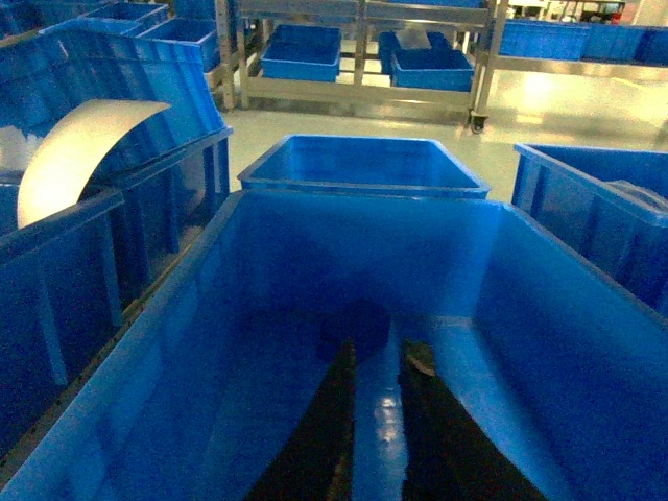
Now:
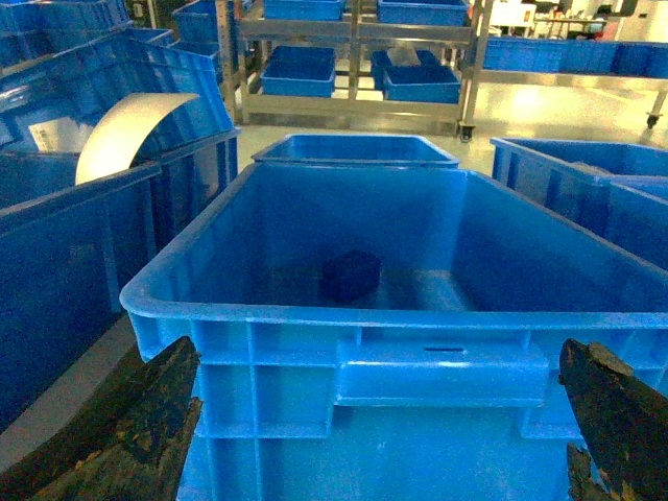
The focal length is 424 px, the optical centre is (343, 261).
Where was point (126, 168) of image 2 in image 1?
[75, 203]
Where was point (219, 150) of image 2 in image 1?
[206, 156]
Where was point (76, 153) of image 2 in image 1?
[20, 174]
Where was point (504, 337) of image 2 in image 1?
out of view
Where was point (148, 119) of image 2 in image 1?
[104, 138]
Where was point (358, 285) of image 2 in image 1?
[363, 346]
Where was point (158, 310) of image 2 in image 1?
out of view
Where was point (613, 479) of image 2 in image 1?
on the gripper
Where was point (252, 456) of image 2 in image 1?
out of view
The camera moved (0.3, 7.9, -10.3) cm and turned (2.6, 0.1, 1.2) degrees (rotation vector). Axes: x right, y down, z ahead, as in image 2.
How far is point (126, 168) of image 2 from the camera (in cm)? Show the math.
In image 1: (75, 203)
Lens distortion: small
Without the rotation = (75, 203) rotated by (-2.6, -0.1, -1.2) degrees = (74, 228)
Parallax in y = 228 - 168 = 60 px
Pixels from centre = 228 - 261 = -33 px
Depth = (focal length * move down - pixels from centre * move ahead) / parallax = (424 * 7.9 - (-33) * (-10.3)) / 60 = (3349.6 - 339.9) / 60 = 3009.7 / 60 = 50.2 cm
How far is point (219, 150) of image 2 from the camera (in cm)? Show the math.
In image 1: (206, 156)
Lens distortion: small
Without the rotation = (206, 156) rotated by (-2.6, -0.1, -1.2) degrees = (205, 179)
Parallax in y = 179 - 150 = 29 px
Pixels from centre = 179 - 261 = -82 px
Depth = (focal length * move down - pixels from centre * move ahead) / parallax = (424 * 7.9 - (-82) * (-10.3)) / 29 = (3349.6 - 844.6) / 29 = 2505 / 29 = 86.4 cm
